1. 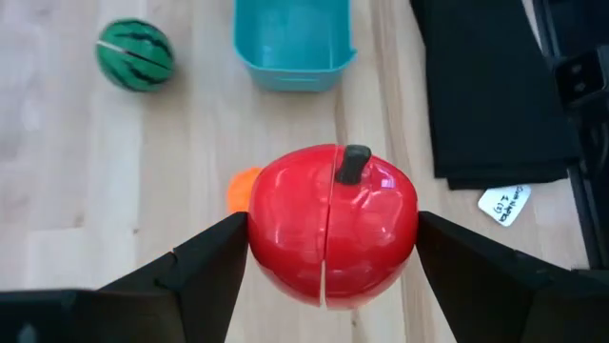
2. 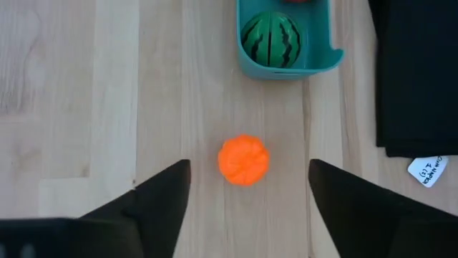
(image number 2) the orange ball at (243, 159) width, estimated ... 5 cm.
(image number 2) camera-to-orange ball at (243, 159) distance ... 22 cm.
